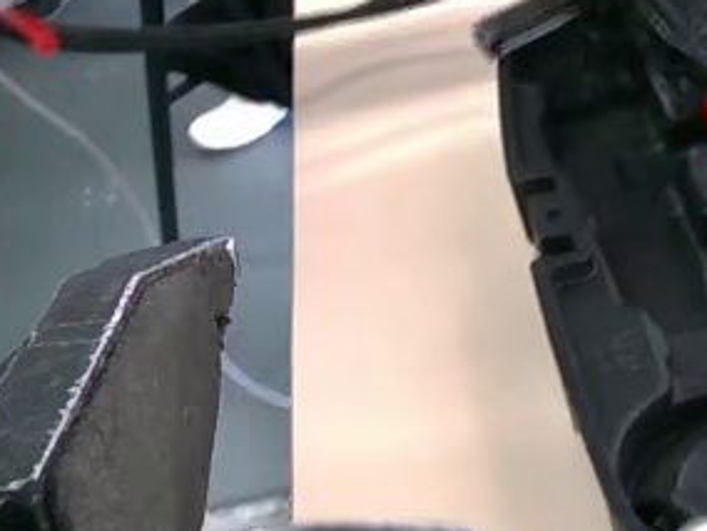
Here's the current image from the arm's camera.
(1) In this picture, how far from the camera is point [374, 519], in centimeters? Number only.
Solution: 24.7
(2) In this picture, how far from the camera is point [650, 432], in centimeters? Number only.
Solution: 21.2
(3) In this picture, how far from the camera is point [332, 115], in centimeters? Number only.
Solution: 39.1
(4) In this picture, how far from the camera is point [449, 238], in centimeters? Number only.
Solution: 32.1
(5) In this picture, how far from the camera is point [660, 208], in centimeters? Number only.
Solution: 28.6
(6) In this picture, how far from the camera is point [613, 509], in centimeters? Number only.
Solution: 19.3
